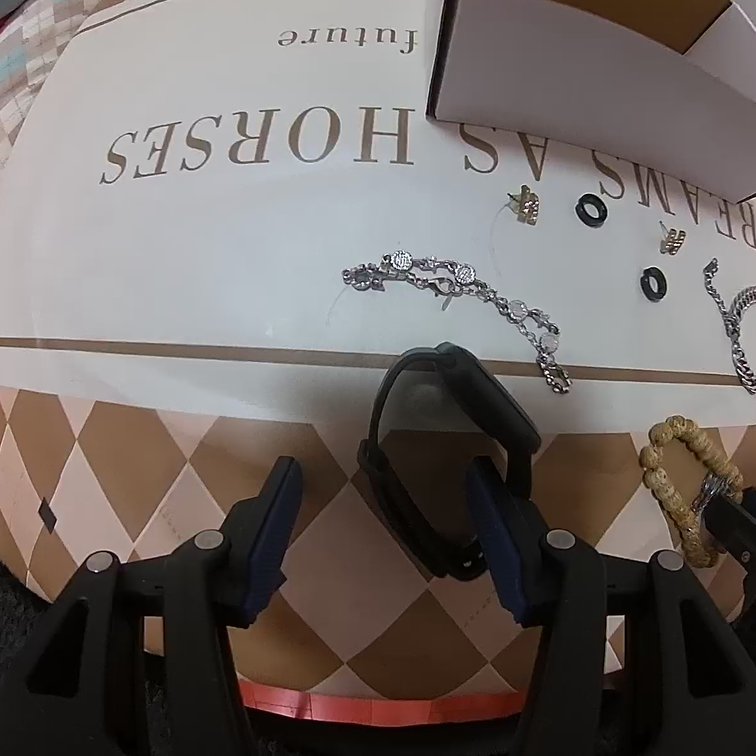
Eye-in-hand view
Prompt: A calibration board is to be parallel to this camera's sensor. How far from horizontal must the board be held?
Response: 0°.

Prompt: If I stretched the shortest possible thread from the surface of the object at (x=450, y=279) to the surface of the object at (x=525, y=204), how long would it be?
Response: 2.7 centimeters.

